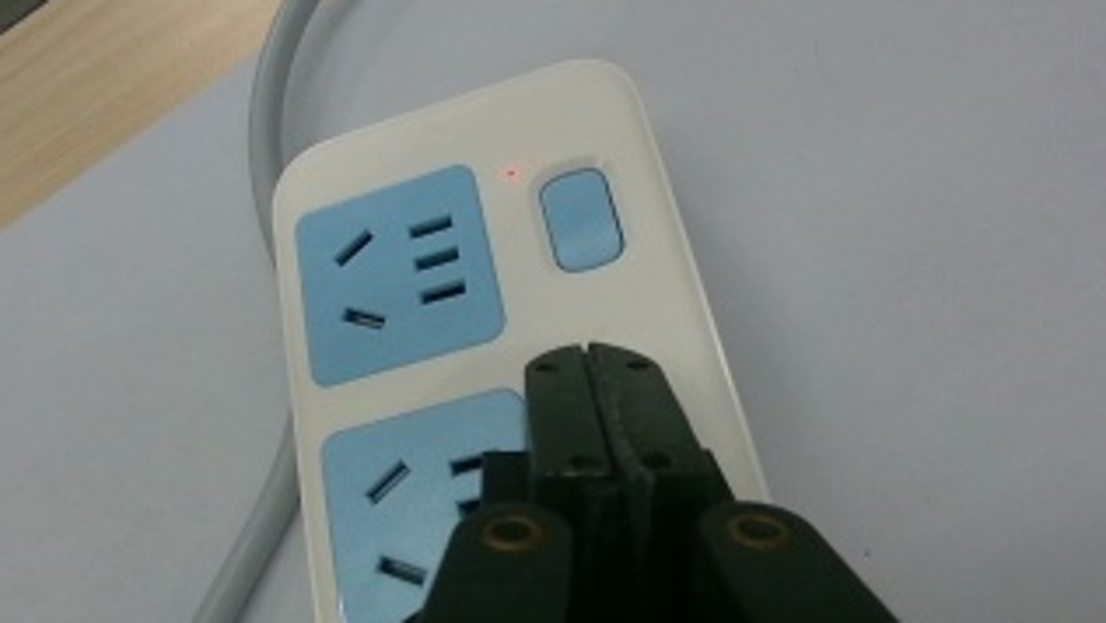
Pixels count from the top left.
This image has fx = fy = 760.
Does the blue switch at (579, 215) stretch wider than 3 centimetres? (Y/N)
N
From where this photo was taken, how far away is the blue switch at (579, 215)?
about 13 centimetres
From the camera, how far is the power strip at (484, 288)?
about 13 centimetres
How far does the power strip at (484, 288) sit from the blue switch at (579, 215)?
about 2 centimetres
